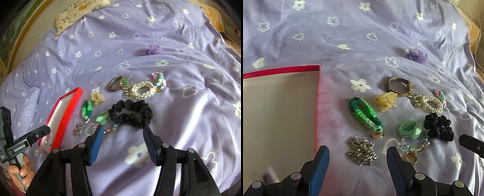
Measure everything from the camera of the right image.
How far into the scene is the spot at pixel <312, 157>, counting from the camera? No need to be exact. Roughly 171 mm from the viewpoint.
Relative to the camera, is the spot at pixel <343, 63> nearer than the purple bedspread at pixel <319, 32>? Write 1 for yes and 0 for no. 1
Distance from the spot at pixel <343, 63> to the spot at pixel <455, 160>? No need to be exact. Just about 322 mm.
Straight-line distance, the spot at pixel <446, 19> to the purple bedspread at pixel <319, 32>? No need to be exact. Estimated: 619 mm.
